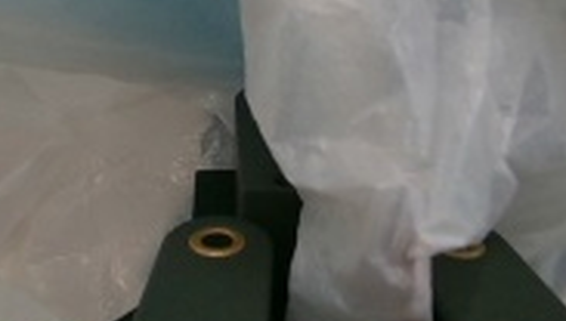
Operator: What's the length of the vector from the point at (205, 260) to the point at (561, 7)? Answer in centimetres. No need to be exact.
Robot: About 5 cm
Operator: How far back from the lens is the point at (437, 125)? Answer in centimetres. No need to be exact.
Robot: About 8 cm
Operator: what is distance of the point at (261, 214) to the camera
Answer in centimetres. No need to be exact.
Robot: About 8 cm
